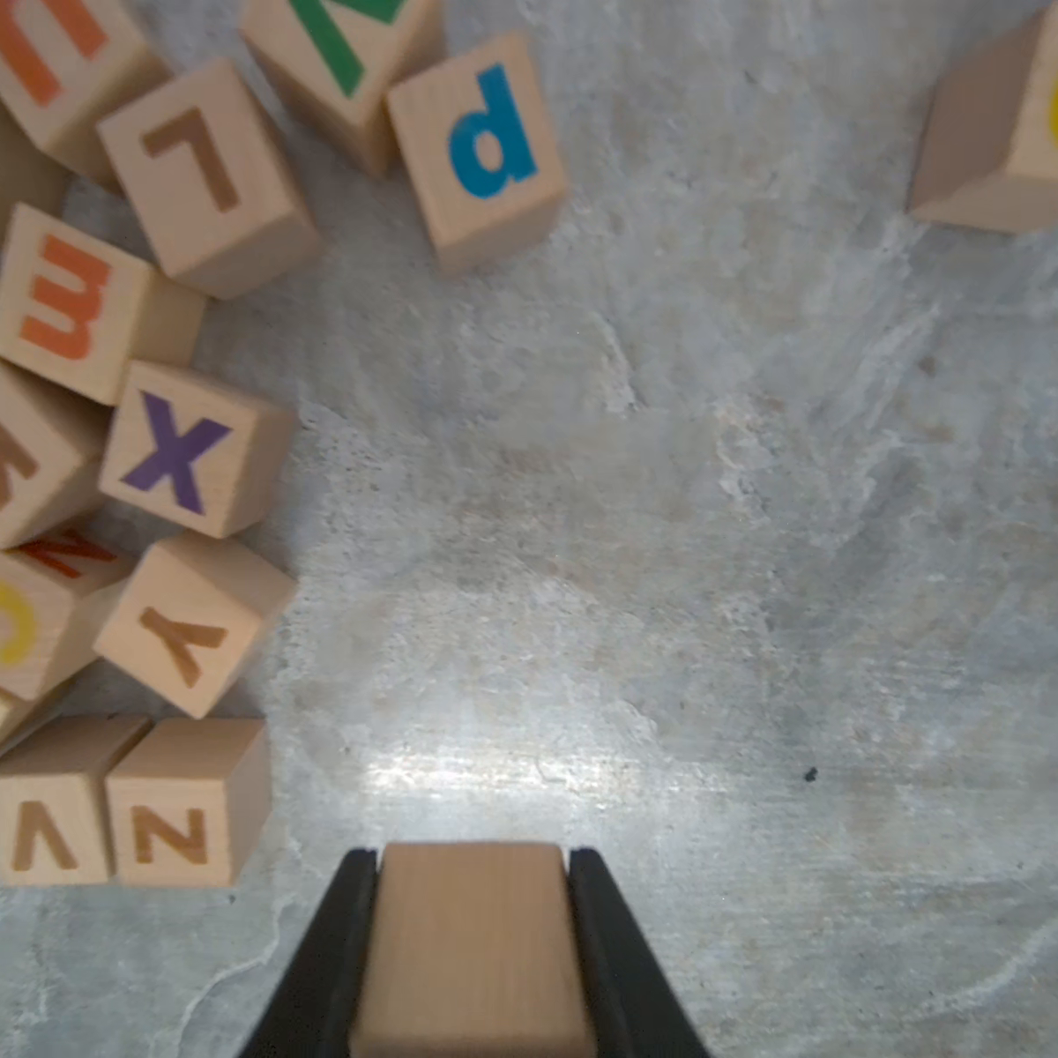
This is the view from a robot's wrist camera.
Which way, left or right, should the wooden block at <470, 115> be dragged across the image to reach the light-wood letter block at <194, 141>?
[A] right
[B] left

[B] left

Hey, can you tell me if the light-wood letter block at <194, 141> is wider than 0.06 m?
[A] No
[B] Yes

[A] No

